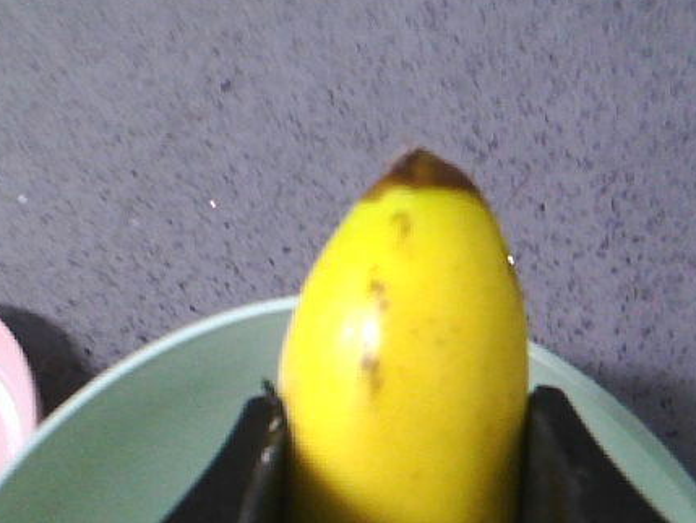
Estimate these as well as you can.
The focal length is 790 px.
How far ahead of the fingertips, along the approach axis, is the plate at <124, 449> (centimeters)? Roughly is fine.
9cm.
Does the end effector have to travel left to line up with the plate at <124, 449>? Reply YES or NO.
YES.
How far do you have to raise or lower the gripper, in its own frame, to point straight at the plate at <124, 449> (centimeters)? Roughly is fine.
6cm down.
